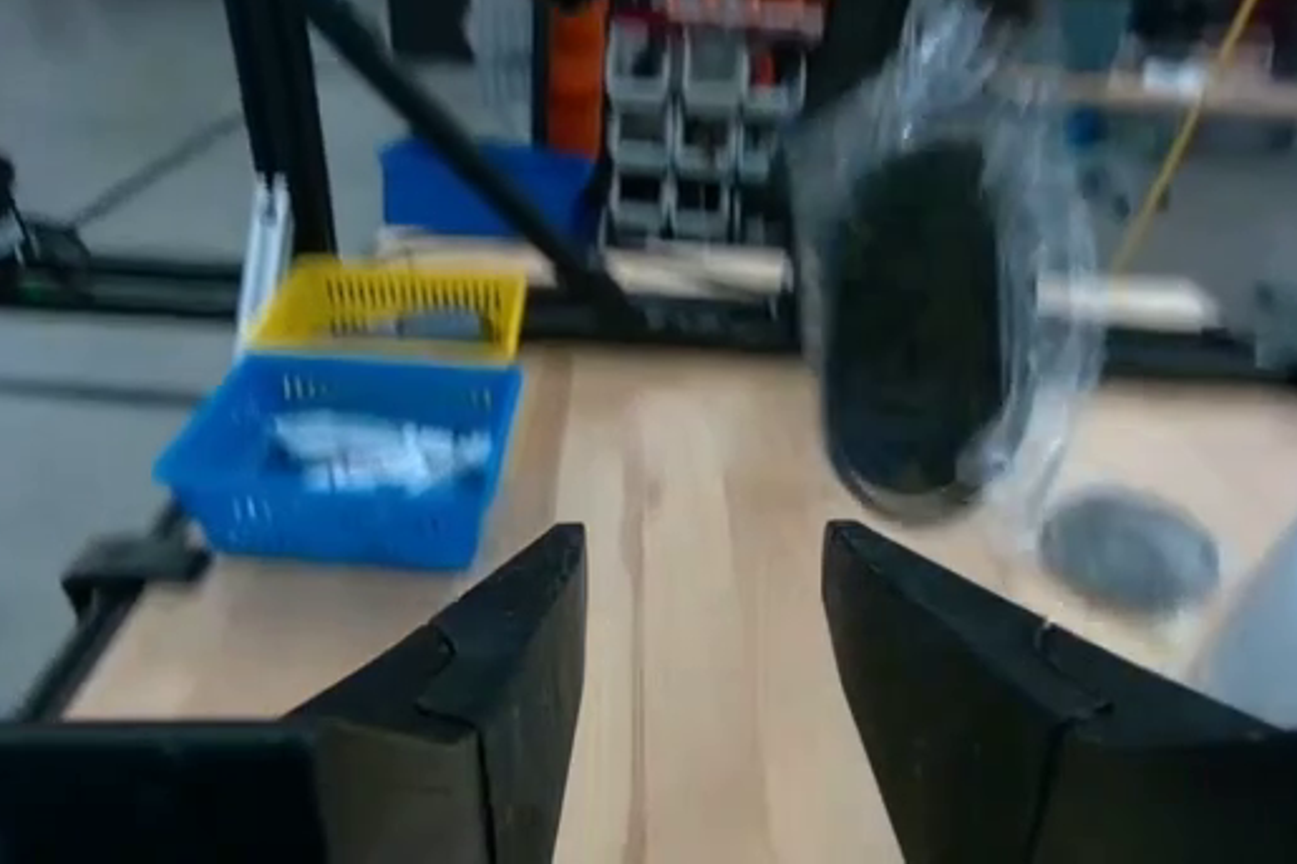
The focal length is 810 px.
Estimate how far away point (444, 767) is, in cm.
4.9
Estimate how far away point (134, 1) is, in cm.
545.1
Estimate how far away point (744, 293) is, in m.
0.64
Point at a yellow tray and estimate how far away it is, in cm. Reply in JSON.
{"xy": [331, 308], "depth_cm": 54.2}
